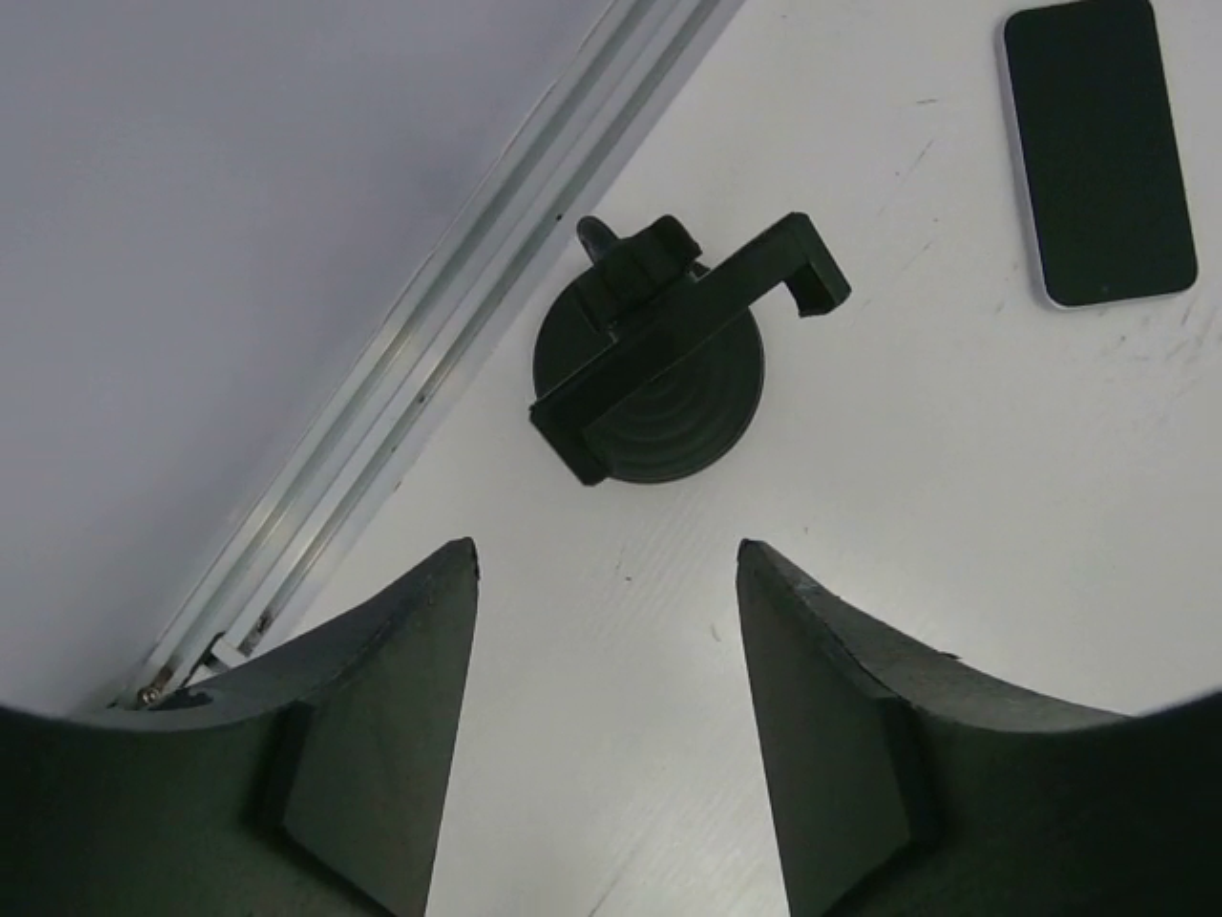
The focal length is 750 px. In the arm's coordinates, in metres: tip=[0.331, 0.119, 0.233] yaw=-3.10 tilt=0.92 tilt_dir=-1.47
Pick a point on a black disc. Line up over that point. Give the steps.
Black disc: at (659, 438)
Spot straight below the gripper: (647, 521)
Offset right in the picture: about 0.007 m
Offset up in the picture: about 0.040 m
Picture right, in the arm's axes = (cos(yaw), sin(yaw)) = (cos(-3.10), sin(-3.10)) = (-0.999, -0.042)
Picture up, in the arm's axes = (-sin(yaw), cos(yaw)) = (0.042, -0.999)
Move = offset right * picture right + offset up * picture up = 0.007 * (-0.999, -0.042) + 0.040 * (0.042, -0.999) = (-0.005, -0.040) m
Goal = tip + move = (0.331, 0.119) + (-0.005, -0.040) = (0.326, 0.079) m
Length of the move = sqrt((-0.005)^2 + (-0.040)^2) = 0.040 m
Lined up before moving (within 0.02 m)? 0.040 >= 0.02, so no
